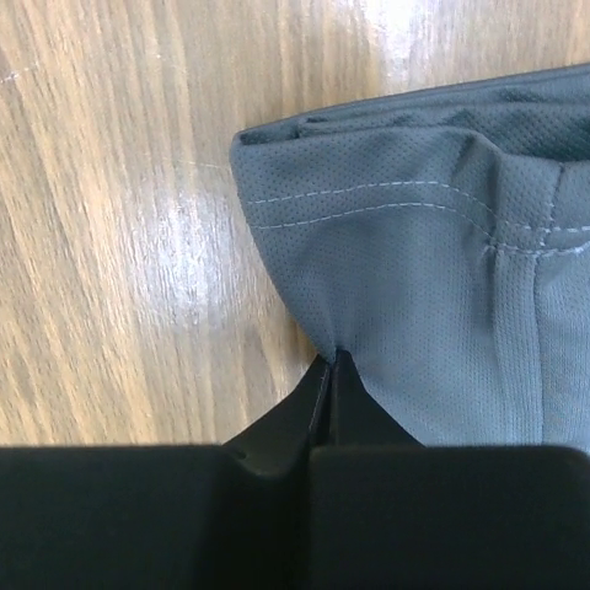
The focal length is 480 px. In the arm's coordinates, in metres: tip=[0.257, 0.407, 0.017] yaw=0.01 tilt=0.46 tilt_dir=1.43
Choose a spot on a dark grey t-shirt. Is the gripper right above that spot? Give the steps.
Dark grey t-shirt: pixel (516, 246)
Spot straight below the gripper: (332, 361)
Error right in the picture ≈ 0.050 m
Error up in the picture ≈ 0.038 m
Picture right, in the arm's axes = (cos(yaw), sin(yaw)) = (cos(0.01), sin(0.01)) = (1.000, 0.010)
Picture up, in the arm's axes = (-sin(yaw), cos(yaw)) = (-0.010, 1.000)
Move = error right × picture right + error up × picture up = 0.050 × (1.000, 0.010) + 0.038 × (-0.010, 1.000) = (0.050, 0.038) m
Goal = tip + move = (0.257, 0.407) + (0.050, 0.038) = (0.307, 0.445) m
Distance to move = √(0.050² + 0.038²) = 0.063 m
Lined up (within 0.02 m)? 0.063 ≥ 0.02, so no
